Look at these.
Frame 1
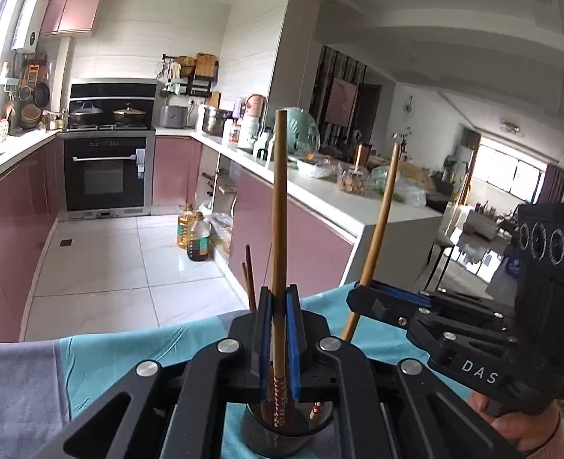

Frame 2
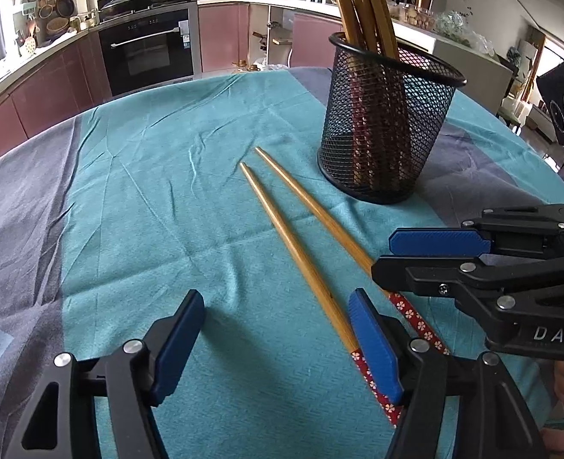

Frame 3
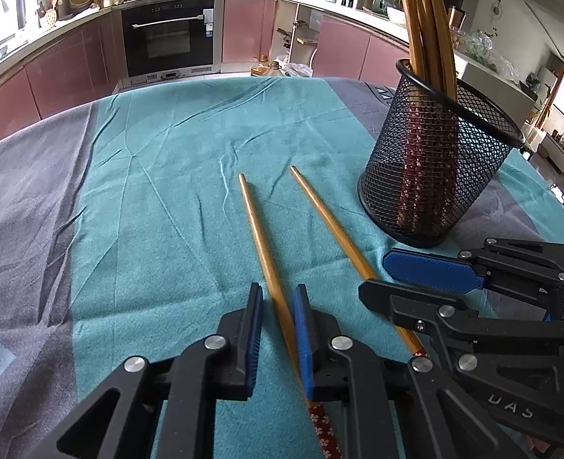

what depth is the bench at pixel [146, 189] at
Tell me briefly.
Maybe 0.5 ft.
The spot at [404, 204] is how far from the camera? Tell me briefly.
0.5 ft.
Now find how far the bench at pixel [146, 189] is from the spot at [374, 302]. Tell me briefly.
Around 0.5 ft, point to point.
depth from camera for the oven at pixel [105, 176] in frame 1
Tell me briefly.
I'd say 6.0 ft.
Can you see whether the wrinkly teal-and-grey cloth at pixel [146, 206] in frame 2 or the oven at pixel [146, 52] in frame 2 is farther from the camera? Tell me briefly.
The oven is farther.
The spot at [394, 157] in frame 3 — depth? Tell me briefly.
It's about 0.5 ft away.
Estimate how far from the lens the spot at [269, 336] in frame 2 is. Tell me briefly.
I'd say 0.4 ft.
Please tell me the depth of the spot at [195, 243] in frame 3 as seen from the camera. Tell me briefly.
The camera is 0.5 ft from the spot at [195, 243] in frame 3.
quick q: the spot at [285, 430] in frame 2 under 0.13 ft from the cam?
no
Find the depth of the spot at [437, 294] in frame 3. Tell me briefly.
The camera is 0.3 ft from the spot at [437, 294] in frame 3.
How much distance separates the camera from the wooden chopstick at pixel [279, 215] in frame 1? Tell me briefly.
I'd say 0.4 ft.
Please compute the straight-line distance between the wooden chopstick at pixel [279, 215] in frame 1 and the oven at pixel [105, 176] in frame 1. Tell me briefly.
7.6 ft
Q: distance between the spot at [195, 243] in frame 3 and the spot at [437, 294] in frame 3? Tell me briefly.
That's roughly 0.4 ft.
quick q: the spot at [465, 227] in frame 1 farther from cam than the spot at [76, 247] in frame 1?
yes
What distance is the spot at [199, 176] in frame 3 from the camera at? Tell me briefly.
The depth is 0.6 ft.
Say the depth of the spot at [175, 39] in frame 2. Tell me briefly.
5.2 ft.
